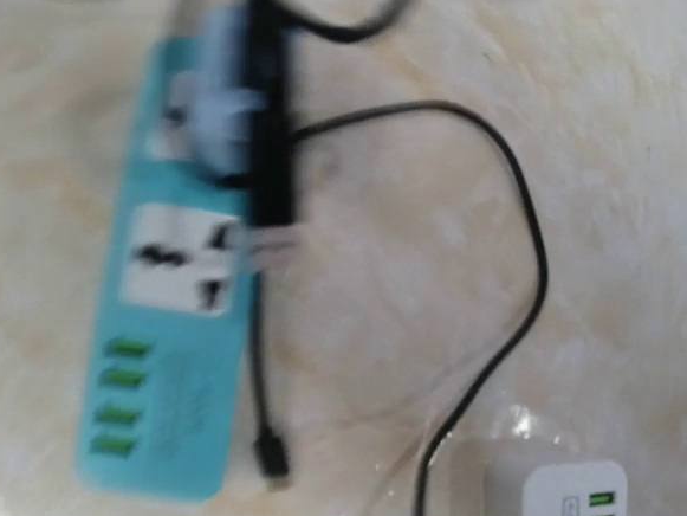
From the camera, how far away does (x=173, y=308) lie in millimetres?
188

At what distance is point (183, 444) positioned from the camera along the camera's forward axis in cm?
18.2

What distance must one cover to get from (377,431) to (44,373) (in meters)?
0.127

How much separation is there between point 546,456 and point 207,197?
16.7 cm

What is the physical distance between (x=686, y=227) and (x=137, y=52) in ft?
0.887

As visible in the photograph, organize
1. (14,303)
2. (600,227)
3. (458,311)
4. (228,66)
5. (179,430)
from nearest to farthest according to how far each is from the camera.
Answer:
(228,66)
(179,430)
(14,303)
(458,311)
(600,227)

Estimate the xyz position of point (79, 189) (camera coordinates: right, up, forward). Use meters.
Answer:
(-0.100, 0.026, 0.216)

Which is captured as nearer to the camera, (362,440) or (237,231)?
(237,231)

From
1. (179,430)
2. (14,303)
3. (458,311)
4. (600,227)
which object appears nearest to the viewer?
(179,430)

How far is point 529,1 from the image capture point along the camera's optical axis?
0.279m

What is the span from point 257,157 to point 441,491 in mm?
160

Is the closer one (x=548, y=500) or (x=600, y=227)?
(x=548, y=500)

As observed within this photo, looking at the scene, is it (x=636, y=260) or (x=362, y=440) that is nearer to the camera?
(x=362, y=440)

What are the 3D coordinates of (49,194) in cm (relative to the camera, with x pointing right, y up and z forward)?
(-11.1, 2.4, 21.3)

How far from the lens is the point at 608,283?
0.264 meters

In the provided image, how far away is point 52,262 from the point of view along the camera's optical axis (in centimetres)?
21.0

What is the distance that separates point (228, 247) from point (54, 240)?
0.071 metres

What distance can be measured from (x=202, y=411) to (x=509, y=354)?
0.130 meters

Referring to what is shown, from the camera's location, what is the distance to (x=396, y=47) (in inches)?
10.10

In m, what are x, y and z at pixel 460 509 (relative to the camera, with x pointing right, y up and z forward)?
(0.047, -0.102, 0.231)

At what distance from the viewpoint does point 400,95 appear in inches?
9.97

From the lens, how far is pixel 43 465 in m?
0.197

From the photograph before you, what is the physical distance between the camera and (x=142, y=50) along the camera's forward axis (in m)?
0.230
